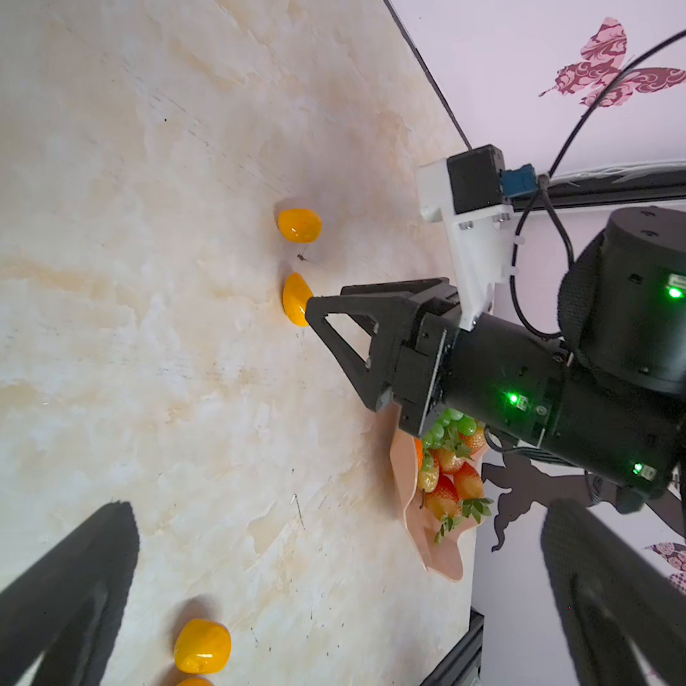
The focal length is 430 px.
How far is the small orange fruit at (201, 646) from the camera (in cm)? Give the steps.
True size ≈ 3.2 cm
Edges: (175, 646), (230, 646)
Size in the image = 230 − 175 = 55 px
Distance = focal length × true size / size in the image = 430 × 3.2 / 55 = 25.0 cm
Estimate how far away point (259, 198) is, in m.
0.309
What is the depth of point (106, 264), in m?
0.219
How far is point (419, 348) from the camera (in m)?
0.230
